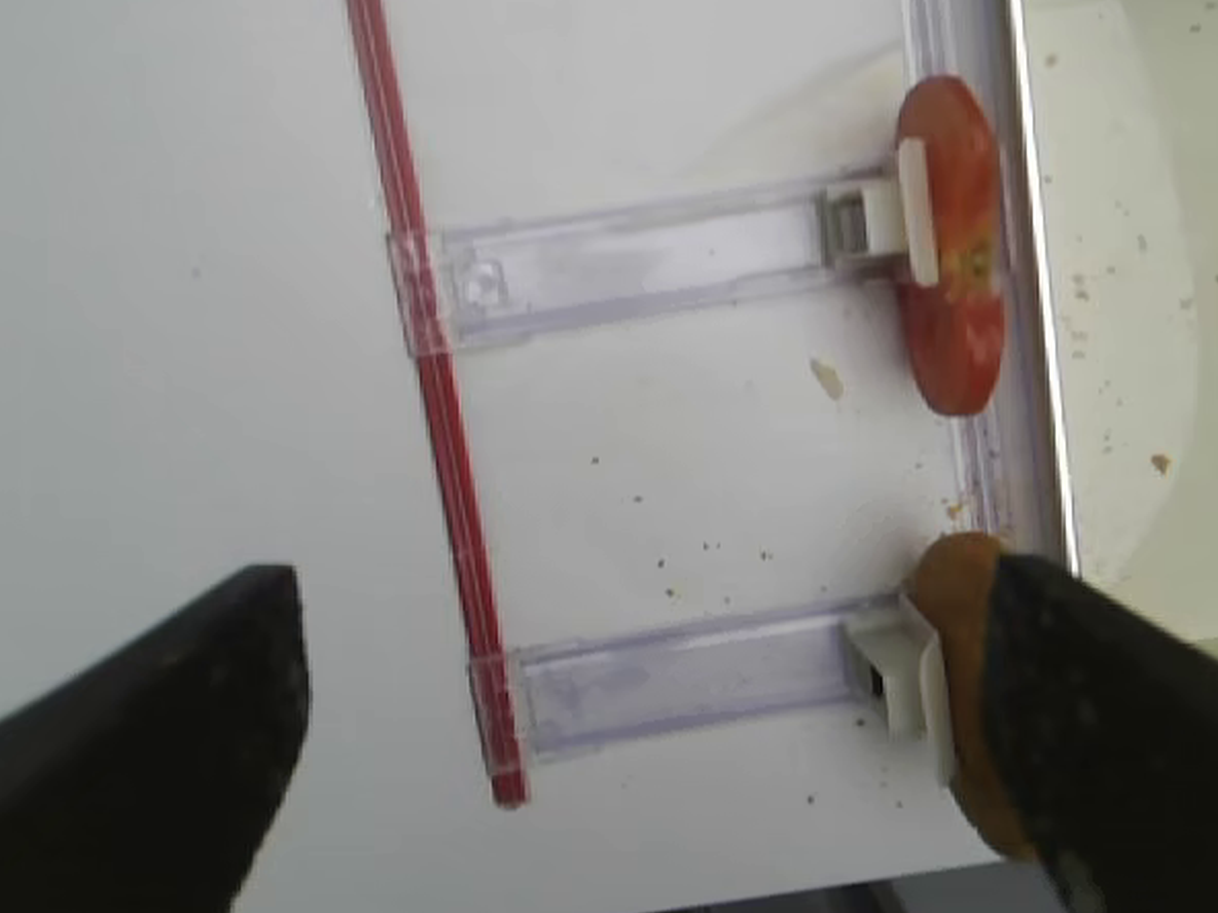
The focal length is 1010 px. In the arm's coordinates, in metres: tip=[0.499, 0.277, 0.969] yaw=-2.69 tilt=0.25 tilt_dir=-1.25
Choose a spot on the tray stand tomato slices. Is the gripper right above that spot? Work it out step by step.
Tray stand tomato slices: at (951, 264)
Going straight down, the gripper lands at: (617, 406)
Gap right in the picture ≈ 0.088 m
Gap up in the picture ≈ 0.043 m
Picture right, in the arm's axes = (cos(yaw), sin(yaw)) = (cos(-2.69), sin(-2.69)) = (-0.900, -0.436)
Picture up, in the arm's axes = (-sin(yaw), cos(yaw)) = (0.436, -0.900)
Move = gap right · picture right + gap up · picture up = 0.088 · (-0.900, -0.436) + 0.043 · (0.436, -0.900) = (-0.060, -0.077) m
Goal = tip + move = (0.499, 0.277) + (-0.060, -0.077) = (0.439, 0.200) m
Length of the move = √((-0.060)² + (-0.077)²) = 0.098 m
Lined up (within 0.02 m)? 0.098 ≥ 0.02, so no
